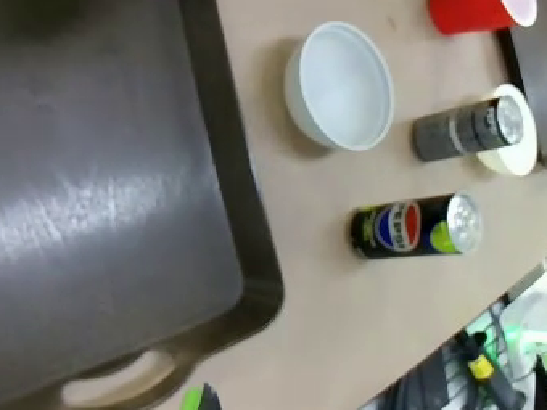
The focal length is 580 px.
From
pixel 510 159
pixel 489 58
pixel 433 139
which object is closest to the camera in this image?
pixel 433 139

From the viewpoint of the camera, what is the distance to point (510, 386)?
87.3cm

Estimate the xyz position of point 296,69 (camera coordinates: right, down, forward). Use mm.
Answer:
(17, -107, 453)

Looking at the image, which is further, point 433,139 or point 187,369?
point 433,139

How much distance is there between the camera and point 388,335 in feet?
1.812

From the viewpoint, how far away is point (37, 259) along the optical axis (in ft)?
1.149

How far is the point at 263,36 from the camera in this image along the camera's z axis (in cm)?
49.2

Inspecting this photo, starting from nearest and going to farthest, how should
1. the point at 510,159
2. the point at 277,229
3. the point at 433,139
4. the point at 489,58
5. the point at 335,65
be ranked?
the point at 277,229, the point at 335,65, the point at 433,139, the point at 510,159, the point at 489,58

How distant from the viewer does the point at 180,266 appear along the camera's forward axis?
0.417m

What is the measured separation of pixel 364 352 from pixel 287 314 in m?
0.101

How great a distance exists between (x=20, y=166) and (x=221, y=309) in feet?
0.593

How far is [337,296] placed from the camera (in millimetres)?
516

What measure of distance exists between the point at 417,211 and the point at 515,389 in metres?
0.578

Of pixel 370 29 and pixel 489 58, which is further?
pixel 489 58

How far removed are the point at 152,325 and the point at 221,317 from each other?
0.189 ft

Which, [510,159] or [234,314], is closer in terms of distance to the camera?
[234,314]

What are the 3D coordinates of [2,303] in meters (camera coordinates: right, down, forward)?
(-0.168, 0.062, 0.332)

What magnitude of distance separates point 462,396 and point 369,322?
0.426m

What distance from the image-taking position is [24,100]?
1.157 feet

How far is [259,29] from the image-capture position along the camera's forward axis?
1.613 ft

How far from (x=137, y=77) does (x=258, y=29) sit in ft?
0.435

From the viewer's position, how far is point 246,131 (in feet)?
1.553

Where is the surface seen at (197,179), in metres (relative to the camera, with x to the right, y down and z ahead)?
(-0.057, -0.019, 0.434)
